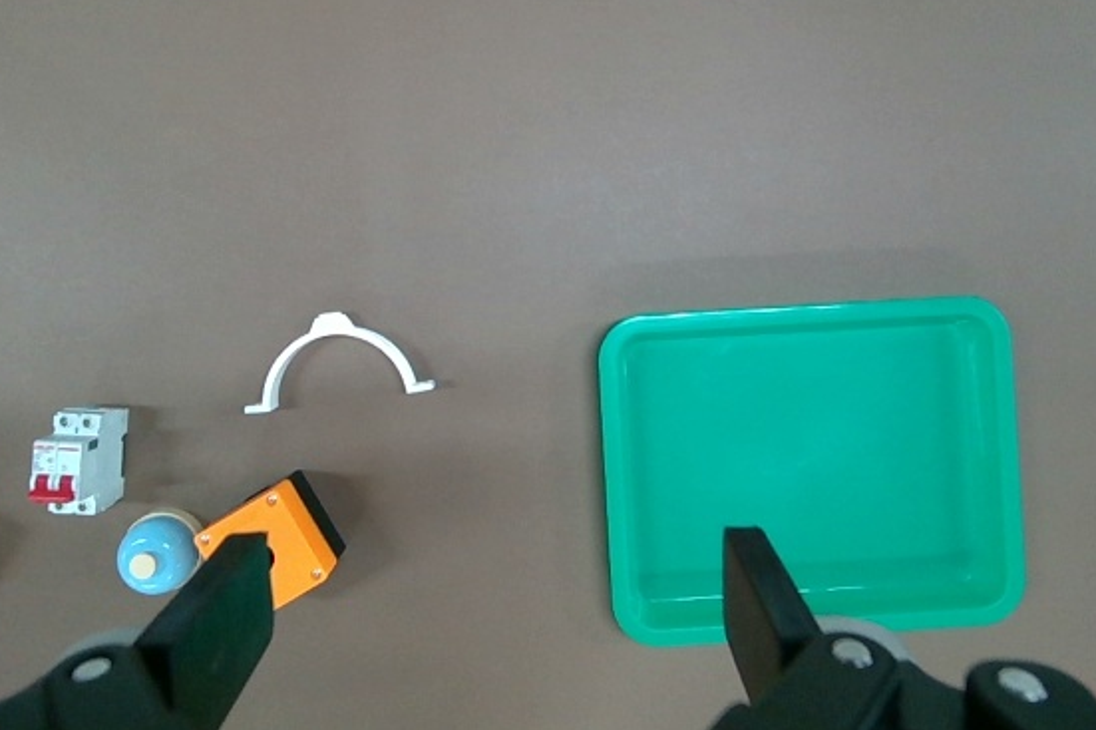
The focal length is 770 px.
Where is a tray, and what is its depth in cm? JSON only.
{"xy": [846, 428], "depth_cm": 63.6}
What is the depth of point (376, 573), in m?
0.631
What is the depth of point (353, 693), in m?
0.629
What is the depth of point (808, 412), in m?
0.636
